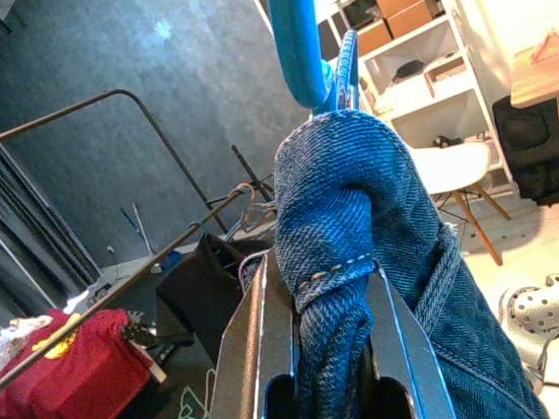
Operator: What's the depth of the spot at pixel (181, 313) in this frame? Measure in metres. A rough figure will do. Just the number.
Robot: 1.02
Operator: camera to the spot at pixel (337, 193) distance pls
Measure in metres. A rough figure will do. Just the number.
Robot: 0.08
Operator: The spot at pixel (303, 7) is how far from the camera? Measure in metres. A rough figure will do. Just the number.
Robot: 0.09
